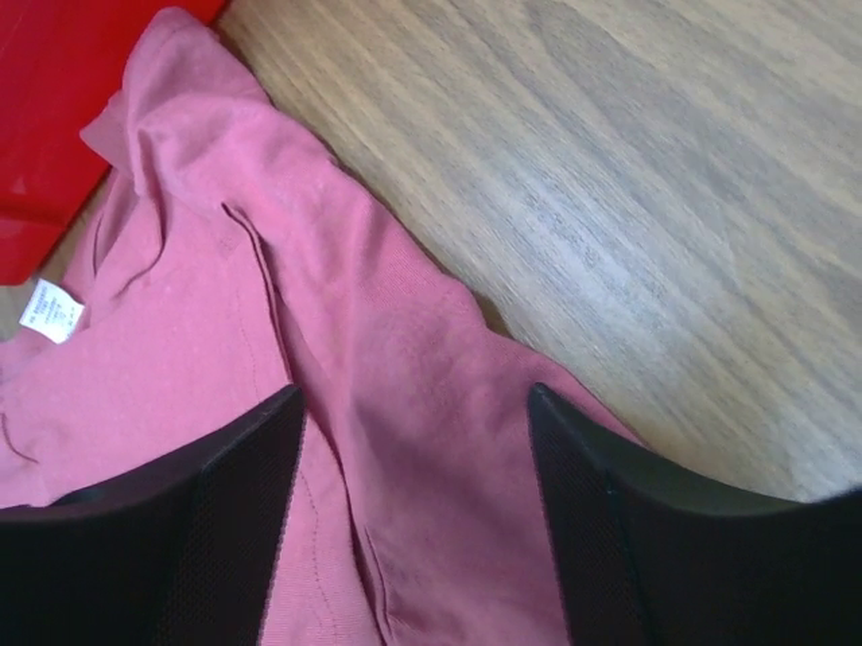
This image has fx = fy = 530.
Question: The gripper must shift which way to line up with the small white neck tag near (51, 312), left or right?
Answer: left

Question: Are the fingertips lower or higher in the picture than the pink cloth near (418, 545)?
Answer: higher

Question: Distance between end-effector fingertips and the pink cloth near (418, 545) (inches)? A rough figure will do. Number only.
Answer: 2

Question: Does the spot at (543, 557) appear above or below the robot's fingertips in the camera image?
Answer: below

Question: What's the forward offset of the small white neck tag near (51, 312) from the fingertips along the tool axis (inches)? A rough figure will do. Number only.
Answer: 4

